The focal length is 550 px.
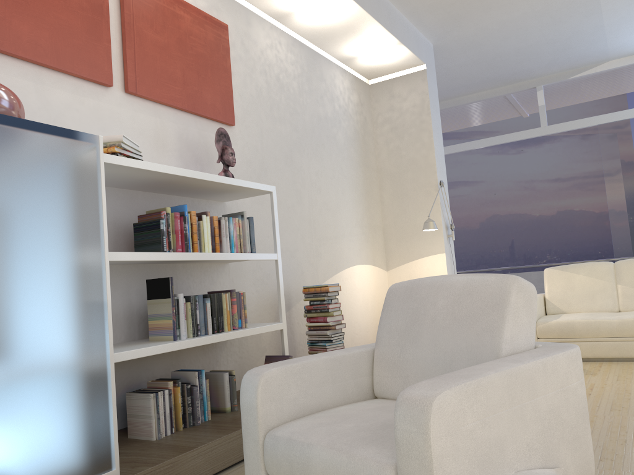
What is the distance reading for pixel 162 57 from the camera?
357cm

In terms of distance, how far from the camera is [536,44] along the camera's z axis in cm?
677

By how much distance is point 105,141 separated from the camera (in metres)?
2.73

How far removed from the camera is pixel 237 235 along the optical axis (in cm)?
346

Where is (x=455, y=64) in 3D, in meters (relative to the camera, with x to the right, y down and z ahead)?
(1.82, -2.27, 7.21)

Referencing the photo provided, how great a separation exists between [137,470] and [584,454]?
1702 millimetres

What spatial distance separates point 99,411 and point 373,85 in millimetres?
5268

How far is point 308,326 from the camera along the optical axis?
14.3 ft

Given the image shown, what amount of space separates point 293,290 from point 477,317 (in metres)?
2.79

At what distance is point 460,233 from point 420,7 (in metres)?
7.94

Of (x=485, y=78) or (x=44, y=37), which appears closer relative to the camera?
(x=44, y=37)

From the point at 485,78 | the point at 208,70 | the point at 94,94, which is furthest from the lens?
the point at 485,78

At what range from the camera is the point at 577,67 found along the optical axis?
7703mm

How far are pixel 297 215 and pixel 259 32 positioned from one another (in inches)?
62.4

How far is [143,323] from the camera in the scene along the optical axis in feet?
10.6

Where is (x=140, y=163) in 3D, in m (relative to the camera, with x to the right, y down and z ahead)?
(-0.89, -0.37, 2.76)

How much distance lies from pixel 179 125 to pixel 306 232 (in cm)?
166

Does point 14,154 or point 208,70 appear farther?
point 208,70

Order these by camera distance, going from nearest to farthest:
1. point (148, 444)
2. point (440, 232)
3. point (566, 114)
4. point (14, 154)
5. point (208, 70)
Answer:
point (14, 154)
point (148, 444)
point (208, 70)
point (440, 232)
point (566, 114)

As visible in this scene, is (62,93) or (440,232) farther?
(440,232)

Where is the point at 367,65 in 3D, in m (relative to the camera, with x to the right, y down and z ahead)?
(0.56, -1.91, 6.11)

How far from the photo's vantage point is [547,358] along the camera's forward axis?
175 centimetres

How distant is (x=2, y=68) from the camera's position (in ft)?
8.77
